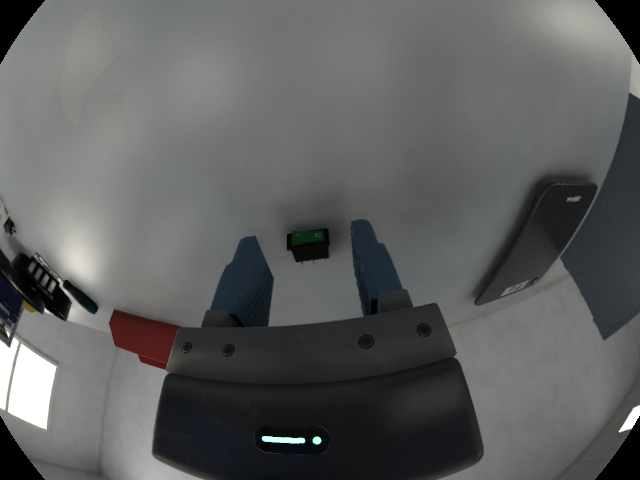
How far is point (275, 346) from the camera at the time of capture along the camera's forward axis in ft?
0.198

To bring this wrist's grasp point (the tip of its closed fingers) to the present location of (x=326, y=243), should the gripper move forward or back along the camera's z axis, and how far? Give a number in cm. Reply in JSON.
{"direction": "forward", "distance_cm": 2.4}

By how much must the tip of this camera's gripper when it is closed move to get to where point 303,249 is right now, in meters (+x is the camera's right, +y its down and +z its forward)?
(-0.005, -0.001, 0.030)

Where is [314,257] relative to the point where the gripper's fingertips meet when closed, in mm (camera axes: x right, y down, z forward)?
(3, 6, 39)

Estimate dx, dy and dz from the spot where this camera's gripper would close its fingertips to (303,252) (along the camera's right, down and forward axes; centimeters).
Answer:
(-0.5, 0.2, 3.3)

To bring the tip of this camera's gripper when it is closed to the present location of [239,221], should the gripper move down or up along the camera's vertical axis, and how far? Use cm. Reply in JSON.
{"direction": "up", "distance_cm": 2.1}

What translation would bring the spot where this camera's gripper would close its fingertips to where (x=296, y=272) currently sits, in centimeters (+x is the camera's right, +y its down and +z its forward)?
(-1.5, 2.2, 7.0)

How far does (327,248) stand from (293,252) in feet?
0.084

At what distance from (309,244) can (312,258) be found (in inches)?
0.72

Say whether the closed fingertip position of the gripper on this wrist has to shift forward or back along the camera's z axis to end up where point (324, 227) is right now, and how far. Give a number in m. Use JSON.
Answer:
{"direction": "forward", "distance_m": 0.033}

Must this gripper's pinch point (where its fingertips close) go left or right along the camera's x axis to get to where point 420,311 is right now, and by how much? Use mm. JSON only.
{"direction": "right", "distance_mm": 39}

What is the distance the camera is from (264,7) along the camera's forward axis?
0.198ft

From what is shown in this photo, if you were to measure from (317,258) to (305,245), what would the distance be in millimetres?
20

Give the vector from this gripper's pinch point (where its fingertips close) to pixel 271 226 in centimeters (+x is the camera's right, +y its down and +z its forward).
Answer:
(-2.9, -1.8, 2.9)

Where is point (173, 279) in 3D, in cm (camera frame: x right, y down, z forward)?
(-16.2, 4.4, 20.4)

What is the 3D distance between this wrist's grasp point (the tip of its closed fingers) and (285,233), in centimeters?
4.2

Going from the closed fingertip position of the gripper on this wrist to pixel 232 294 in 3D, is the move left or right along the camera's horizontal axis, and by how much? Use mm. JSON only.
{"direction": "left", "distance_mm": 31}

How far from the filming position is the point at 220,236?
0.164 meters

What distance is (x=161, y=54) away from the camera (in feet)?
0.217

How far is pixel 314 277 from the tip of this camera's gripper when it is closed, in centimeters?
8.2
